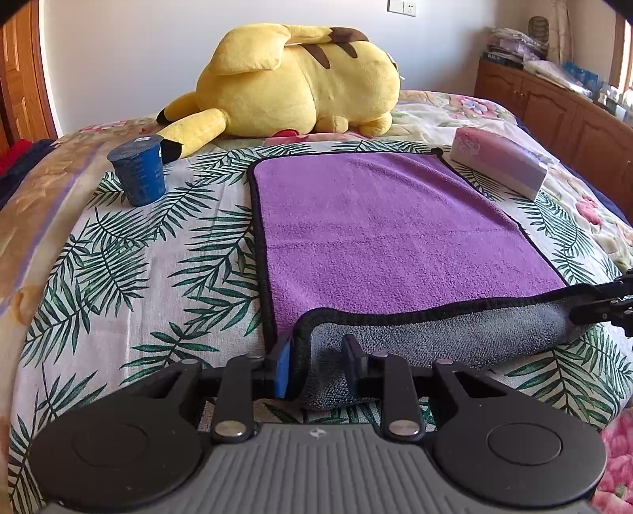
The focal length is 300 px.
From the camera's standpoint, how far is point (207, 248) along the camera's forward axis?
0.776ft

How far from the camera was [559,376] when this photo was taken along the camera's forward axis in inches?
6.08

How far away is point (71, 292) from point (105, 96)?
1528 mm

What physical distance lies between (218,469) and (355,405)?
11.3 centimetres

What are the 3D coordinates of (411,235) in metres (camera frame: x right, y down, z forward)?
(0.082, -0.035, 0.255)

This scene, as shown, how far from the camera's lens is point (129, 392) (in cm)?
6.7

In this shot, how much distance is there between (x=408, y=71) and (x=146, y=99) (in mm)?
1420

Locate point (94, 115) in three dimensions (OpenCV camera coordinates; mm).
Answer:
(-1205, -848, 1052)

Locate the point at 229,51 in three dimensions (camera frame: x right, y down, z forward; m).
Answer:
(-0.139, -0.343, 0.342)

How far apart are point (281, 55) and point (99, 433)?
20.71 inches

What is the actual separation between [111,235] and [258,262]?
0.174 meters

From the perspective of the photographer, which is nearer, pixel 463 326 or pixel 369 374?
pixel 369 374

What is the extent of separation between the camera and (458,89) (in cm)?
141.6

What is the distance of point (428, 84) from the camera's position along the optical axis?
1.385 m

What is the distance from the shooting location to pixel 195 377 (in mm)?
83

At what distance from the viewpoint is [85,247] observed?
0.750 feet

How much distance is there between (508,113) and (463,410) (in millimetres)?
1105

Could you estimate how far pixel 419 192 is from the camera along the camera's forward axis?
311 mm

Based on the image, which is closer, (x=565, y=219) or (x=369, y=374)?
(x=369, y=374)

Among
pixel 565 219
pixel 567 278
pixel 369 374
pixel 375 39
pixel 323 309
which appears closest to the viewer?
pixel 369 374

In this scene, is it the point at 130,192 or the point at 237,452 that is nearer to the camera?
the point at 237,452

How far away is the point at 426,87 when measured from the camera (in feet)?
4.592

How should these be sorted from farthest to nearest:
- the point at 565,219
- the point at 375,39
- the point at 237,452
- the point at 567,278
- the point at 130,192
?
the point at 375,39 > the point at 565,219 > the point at 130,192 > the point at 567,278 > the point at 237,452
